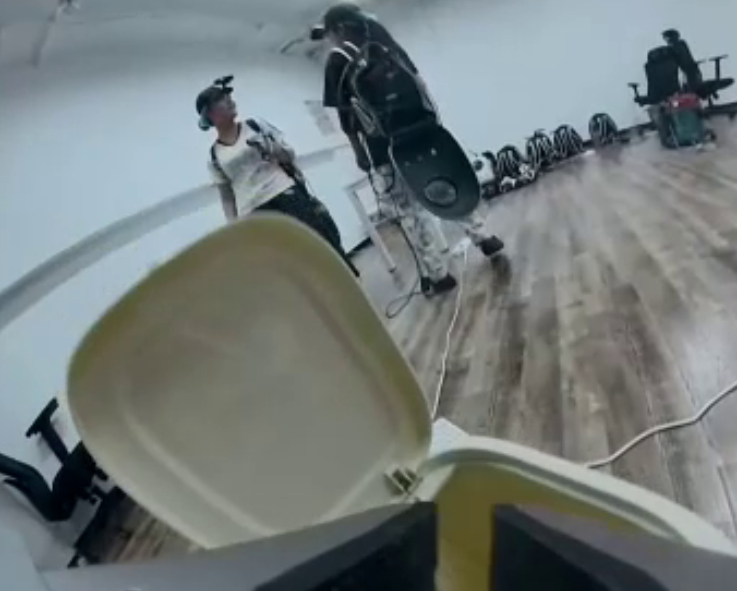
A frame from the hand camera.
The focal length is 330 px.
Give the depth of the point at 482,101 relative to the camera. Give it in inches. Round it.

Approx. 169 in

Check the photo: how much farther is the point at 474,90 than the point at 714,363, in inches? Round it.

Approx. 150 in

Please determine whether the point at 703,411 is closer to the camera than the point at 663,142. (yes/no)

Yes

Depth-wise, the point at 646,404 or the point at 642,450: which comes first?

The point at 642,450

